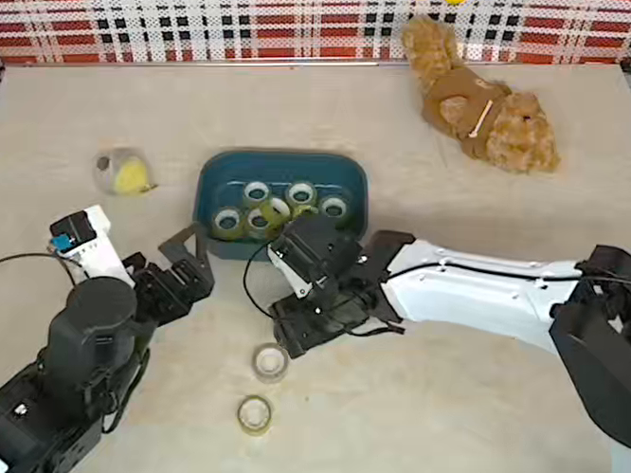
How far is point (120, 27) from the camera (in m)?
1.25
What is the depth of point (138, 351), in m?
0.64
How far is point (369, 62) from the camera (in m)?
1.29
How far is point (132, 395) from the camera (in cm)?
66.3
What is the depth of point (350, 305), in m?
0.65
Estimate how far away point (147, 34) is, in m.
1.25
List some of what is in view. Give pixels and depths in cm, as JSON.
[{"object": "small yellow grey ball toy", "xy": [128, 172], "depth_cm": 102.8}, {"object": "brown teddy bear plush", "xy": [495, 124], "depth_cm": 104.3}]
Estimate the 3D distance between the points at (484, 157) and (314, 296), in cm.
42.1
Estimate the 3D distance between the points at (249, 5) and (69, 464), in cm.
82.4
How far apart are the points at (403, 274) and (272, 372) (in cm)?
33.5
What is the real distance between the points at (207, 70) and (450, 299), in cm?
79.2
